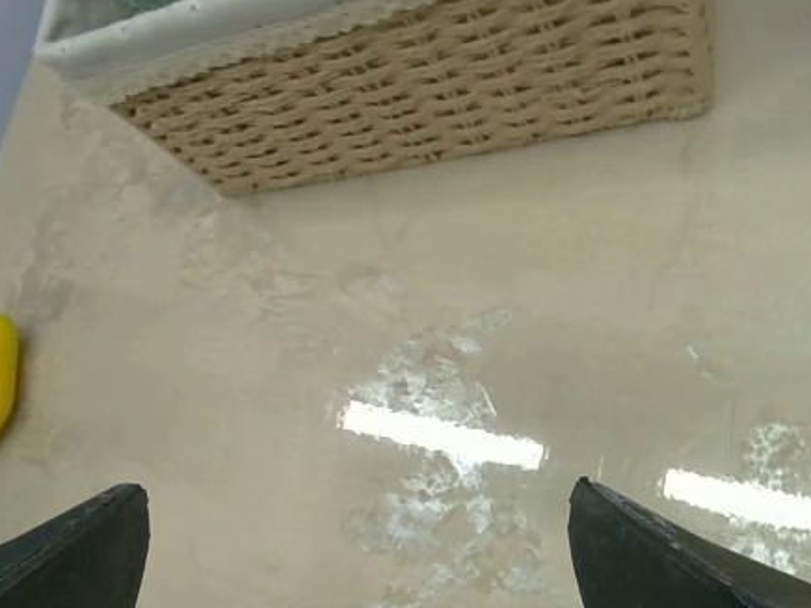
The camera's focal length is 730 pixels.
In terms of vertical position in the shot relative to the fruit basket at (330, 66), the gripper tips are further down.
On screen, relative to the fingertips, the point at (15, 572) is lower.
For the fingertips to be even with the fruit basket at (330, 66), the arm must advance 323 millimetres.
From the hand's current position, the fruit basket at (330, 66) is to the left.
